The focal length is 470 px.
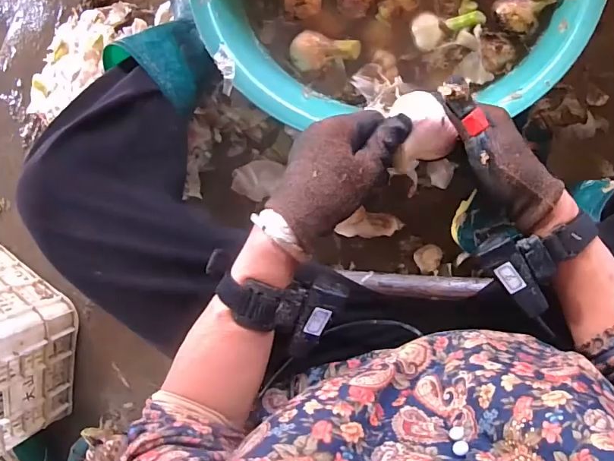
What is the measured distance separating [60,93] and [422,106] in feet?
2.025

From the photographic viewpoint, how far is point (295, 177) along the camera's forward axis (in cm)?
34.4

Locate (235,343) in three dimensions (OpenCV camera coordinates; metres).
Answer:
(-0.055, 0.086, 0.345)

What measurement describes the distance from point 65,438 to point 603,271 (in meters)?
1.289

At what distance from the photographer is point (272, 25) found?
1.986ft

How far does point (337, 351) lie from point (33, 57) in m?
0.950

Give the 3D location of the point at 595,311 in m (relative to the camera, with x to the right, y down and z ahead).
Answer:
(0.222, 0.073, 0.315)

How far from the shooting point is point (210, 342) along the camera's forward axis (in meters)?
0.346

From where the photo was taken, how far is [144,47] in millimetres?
530

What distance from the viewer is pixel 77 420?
3.549 ft

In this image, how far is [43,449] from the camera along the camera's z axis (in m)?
0.999

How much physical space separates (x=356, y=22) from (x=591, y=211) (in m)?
0.373

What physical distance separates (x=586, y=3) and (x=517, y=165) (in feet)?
0.948

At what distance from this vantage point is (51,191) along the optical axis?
15.15 inches

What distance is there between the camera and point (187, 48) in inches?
23.80

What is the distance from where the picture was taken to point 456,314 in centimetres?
40.4

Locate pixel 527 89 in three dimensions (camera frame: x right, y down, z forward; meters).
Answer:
(0.242, -0.152, 0.460)
